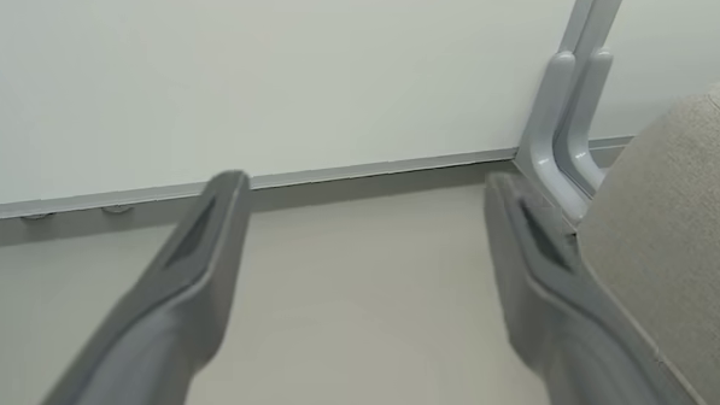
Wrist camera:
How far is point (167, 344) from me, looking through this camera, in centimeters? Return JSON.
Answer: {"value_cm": 7.4}
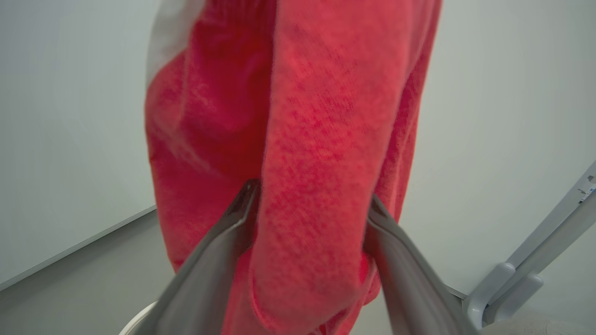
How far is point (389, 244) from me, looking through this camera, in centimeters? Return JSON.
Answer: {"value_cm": 7.4}
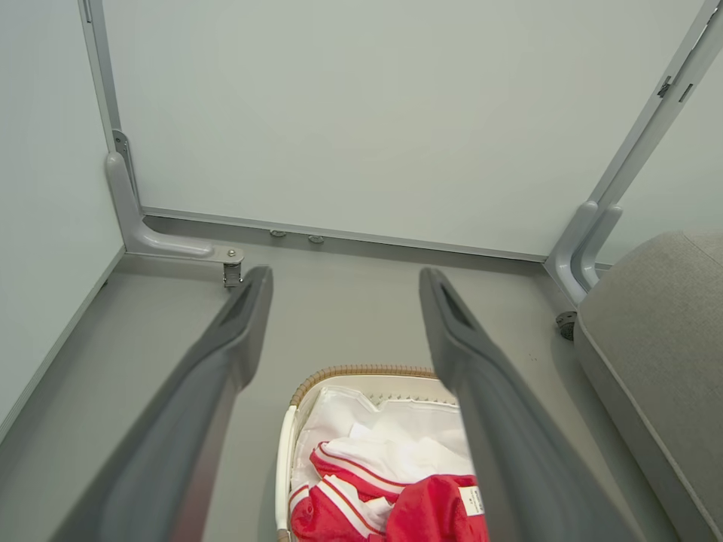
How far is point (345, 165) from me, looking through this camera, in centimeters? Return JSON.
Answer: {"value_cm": 70.6}
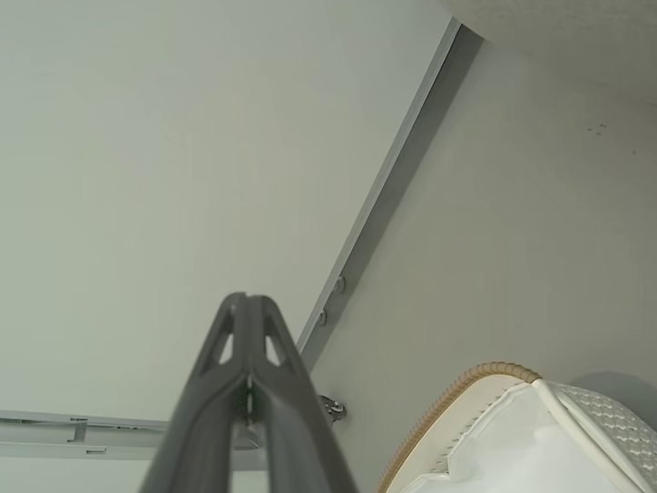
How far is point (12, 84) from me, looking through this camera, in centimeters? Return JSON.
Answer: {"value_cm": 52.7}
